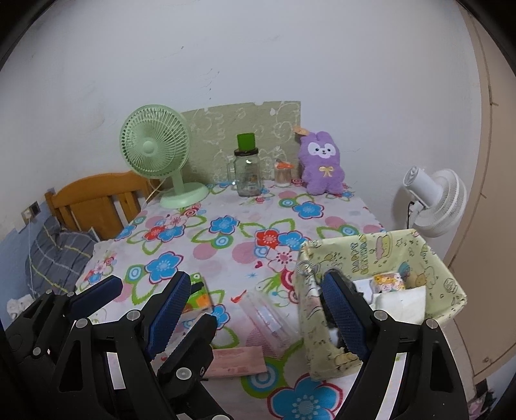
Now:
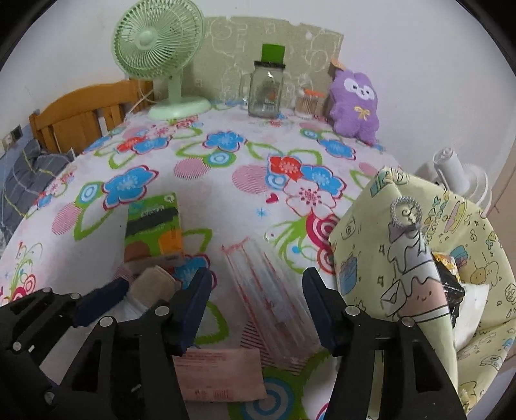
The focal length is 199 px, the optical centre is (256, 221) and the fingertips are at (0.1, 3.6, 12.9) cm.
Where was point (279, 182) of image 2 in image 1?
[263, 252]
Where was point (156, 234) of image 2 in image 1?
[194, 297]
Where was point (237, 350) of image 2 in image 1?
[249, 347]
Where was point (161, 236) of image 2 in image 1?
[197, 299]
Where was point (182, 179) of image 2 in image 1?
[200, 260]
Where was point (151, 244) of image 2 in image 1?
[192, 303]
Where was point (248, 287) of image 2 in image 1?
[254, 316]
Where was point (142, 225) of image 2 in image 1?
[184, 293]
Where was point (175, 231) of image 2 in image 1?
[205, 295]
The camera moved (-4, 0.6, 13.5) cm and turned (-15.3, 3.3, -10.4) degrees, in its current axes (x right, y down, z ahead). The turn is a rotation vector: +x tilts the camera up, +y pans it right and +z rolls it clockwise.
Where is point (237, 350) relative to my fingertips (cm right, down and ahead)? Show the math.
In image 1: (249, 347)
Lens distortion: too large to triangulate
Estimated depth ~ 11.2 cm
Right of the camera ~ -1.3 cm
Down from the camera ~ 8.6 cm
From the fingertips = (right, down, depth) - fingertips = (-1.3, 8.6, 11.2) - (0.1, 3.6, 12.9) = (-1.4, 5.0, -1.7) cm
Between the fingers? no
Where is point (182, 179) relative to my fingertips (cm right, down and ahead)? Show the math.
In image 1: (200, 260)
Lens distortion: too large to triangulate
Estimated depth ~ 23.7 cm
Right of the camera ~ -9.5 cm
Down from the camera ~ -5.3 cm
From the fingertips = (right, down, depth) - fingertips = (-9.5, -5.3, 23.7) - (0.1, 3.6, 12.9) = (-9.6, -8.9, 10.8) cm
Between the fingers? no
